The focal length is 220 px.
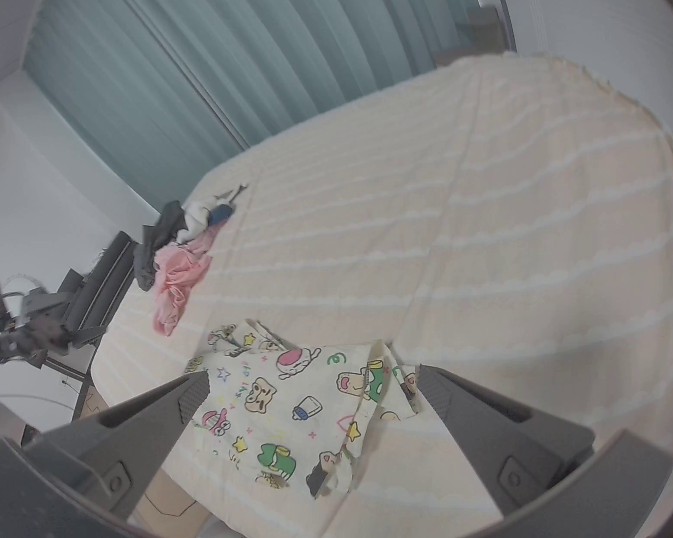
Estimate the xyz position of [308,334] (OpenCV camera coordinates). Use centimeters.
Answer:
(-4.0, 9.8, 32.3)

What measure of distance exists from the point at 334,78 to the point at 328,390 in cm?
150.0

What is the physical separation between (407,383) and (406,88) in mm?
1038

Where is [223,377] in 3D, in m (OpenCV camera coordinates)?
(-0.163, 0.163, 0.287)

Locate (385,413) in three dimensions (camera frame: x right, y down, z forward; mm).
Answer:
(56, 155, 218)

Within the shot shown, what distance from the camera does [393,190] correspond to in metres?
0.428

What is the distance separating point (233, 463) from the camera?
23.4 cm

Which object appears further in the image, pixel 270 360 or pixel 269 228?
pixel 269 228

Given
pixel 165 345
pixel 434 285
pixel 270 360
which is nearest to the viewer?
pixel 270 360

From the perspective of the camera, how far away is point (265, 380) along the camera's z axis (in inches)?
10.20

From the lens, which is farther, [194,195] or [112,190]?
[112,190]

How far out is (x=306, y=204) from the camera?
0.535 m

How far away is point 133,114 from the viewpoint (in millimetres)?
1109

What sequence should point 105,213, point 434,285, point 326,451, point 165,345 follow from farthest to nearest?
point 105,213 → point 165,345 → point 434,285 → point 326,451

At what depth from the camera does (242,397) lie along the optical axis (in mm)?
260

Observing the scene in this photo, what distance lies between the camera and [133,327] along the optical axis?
598 mm

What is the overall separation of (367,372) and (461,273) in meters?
0.171

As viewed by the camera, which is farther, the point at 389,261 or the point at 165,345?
the point at 165,345

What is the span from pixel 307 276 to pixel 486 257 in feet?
0.916

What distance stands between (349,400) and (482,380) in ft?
0.460

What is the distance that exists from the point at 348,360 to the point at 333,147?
0.666 meters

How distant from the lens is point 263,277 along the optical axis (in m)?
0.440

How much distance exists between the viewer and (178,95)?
1.074 m
